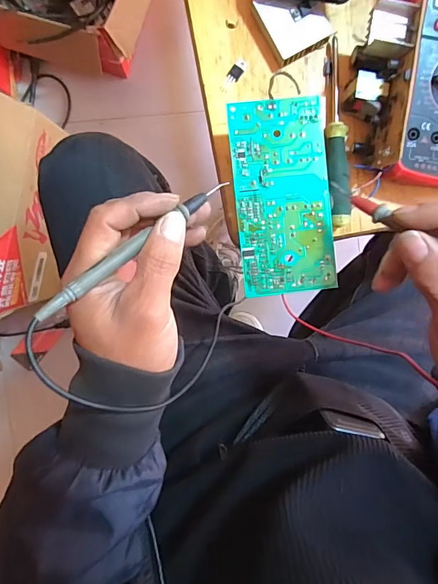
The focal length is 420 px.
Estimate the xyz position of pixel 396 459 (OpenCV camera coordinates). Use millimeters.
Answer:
(133, 124, 315)

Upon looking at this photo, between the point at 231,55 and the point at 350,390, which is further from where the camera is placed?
the point at 350,390

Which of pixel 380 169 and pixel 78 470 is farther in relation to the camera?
pixel 380 169

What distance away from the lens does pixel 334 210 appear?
33.5 cm

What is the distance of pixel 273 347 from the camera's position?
0.485m

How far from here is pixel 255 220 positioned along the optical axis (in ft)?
1.028

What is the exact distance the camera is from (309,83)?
1.117ft

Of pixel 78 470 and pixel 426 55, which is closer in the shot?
pixel 78 470

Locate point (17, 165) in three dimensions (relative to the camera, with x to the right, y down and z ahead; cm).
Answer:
(-28.3, -17.9, 59.1)

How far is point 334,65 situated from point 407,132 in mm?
85

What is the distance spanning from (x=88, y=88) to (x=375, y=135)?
0.743 m

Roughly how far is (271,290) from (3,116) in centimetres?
46.2

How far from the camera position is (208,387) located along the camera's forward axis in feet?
1.512

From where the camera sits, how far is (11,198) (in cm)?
60.1

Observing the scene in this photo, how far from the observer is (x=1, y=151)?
1.860 ft

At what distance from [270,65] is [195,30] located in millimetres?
69

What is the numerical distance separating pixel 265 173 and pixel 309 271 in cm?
8.2

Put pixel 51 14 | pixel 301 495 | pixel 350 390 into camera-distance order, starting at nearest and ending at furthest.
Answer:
1. pixel 301 495
2. pixel 350 390
3. pixel 51 14

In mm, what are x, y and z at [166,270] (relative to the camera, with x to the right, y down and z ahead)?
(-31, -13, 248)

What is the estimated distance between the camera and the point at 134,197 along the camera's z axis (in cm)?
25.4

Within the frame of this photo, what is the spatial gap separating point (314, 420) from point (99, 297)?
229 mm

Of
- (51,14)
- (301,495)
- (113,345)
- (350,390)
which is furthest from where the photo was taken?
(51,14)

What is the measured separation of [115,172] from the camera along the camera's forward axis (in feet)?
1.321
